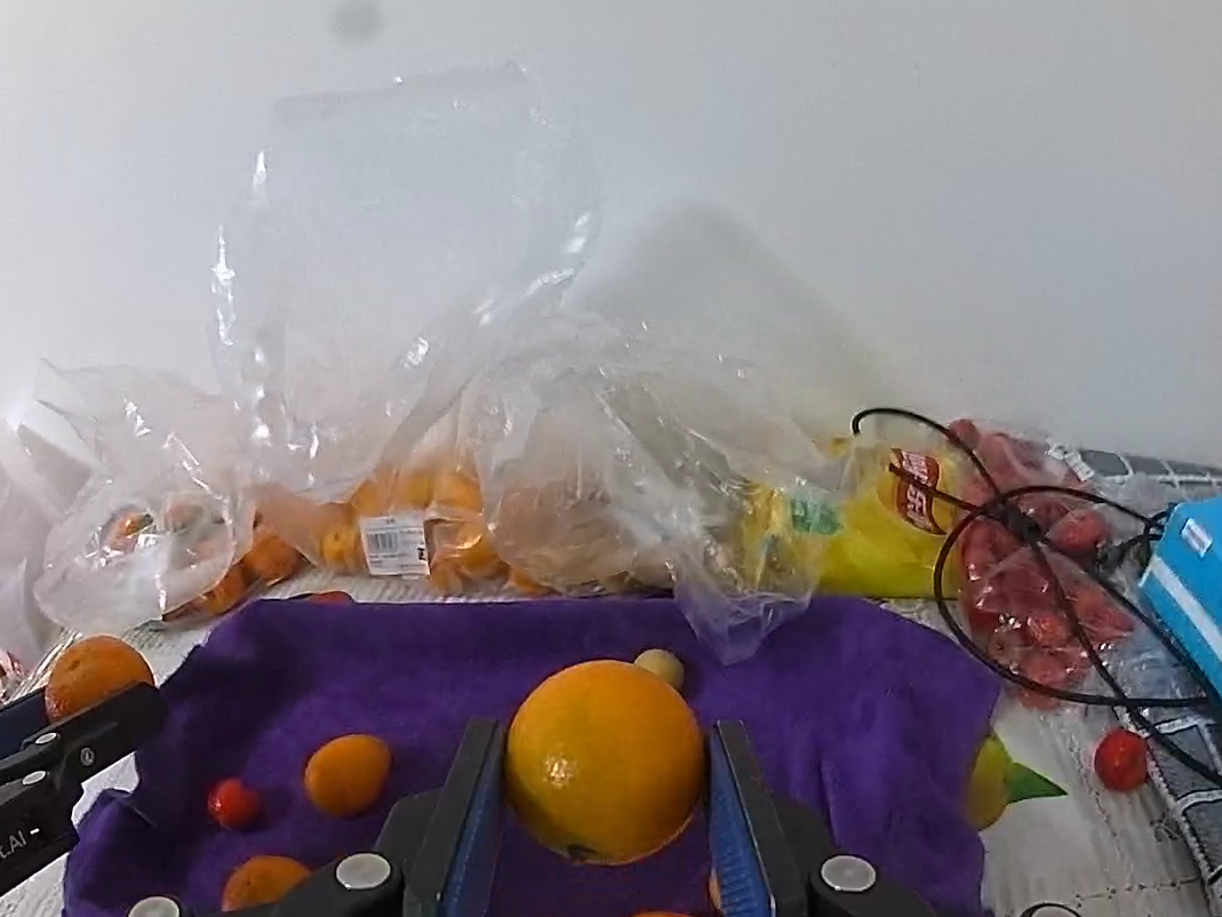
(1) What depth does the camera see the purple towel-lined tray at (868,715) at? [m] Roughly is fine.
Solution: 0.26
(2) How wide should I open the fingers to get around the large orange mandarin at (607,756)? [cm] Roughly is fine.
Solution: 3
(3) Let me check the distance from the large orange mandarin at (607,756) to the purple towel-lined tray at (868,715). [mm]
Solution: 194
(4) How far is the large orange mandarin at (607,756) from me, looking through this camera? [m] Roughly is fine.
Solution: 0.10
